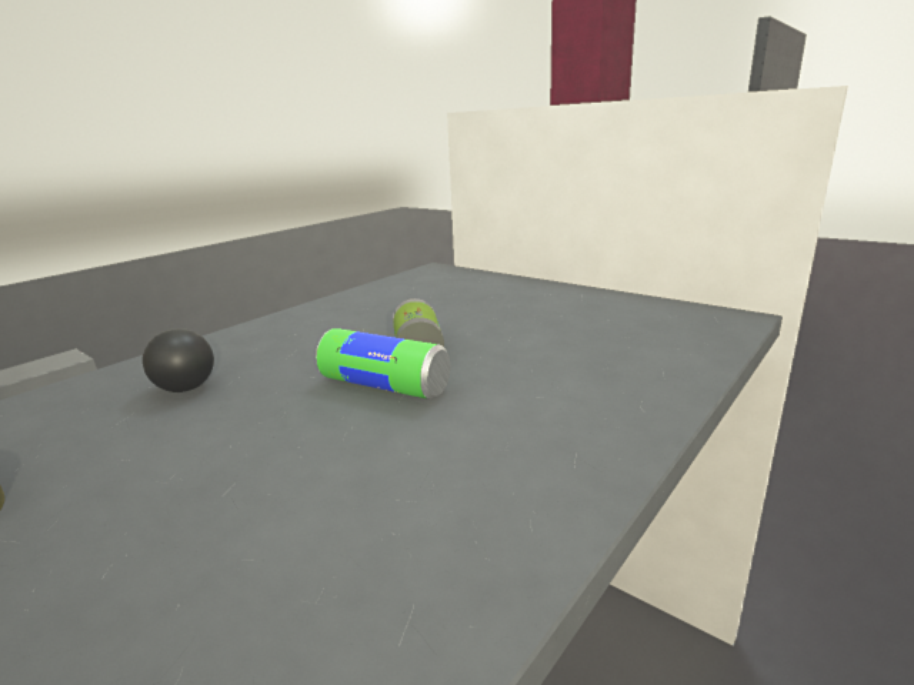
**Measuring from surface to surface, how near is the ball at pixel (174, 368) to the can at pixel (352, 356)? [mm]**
109 mm

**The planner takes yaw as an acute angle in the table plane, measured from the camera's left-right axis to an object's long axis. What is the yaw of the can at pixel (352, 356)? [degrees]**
28°

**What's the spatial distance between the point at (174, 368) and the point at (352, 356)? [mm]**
173 mm

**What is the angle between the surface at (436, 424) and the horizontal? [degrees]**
0°

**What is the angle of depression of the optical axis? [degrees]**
22°

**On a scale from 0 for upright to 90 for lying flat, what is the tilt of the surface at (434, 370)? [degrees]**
1°

